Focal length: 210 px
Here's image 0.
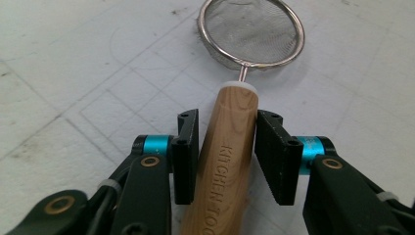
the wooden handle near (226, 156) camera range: 8 centimetres.
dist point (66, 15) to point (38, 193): 12 centimetres.
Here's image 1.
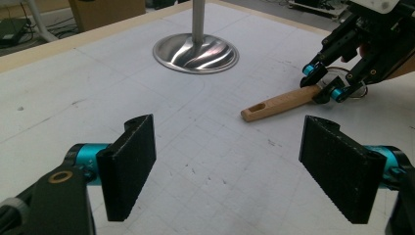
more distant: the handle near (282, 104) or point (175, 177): The handle near (282, 104).
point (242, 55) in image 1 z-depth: 38 centimetres.
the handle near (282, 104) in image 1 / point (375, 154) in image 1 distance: 20 centimetres.
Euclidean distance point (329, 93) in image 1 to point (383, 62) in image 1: 6 centimetres.
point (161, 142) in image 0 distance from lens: 8 centimetres.
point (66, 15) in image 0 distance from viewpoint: 15 centimetres.
